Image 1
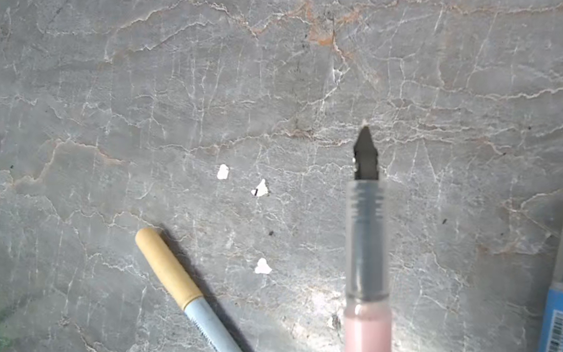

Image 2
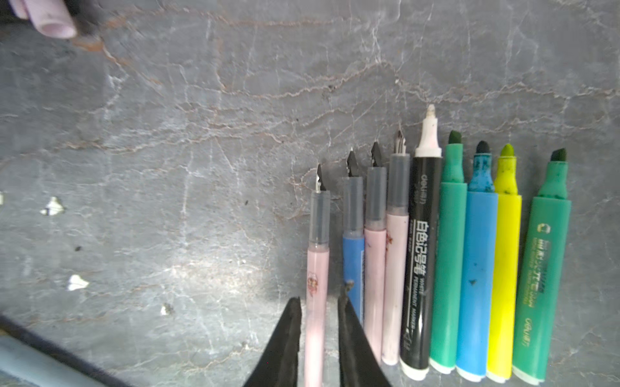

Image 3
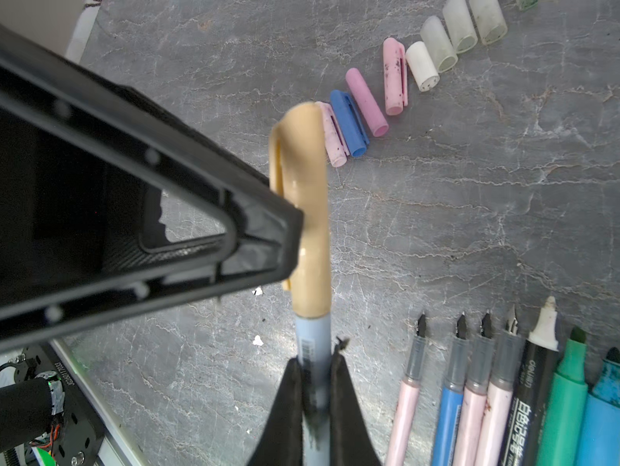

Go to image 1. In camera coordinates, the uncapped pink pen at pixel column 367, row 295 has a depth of 79 mm.
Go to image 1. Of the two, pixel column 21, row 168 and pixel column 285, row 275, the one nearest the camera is pixel column 285, row 275.
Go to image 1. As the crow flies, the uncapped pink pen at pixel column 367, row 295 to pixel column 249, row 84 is 166 mm.
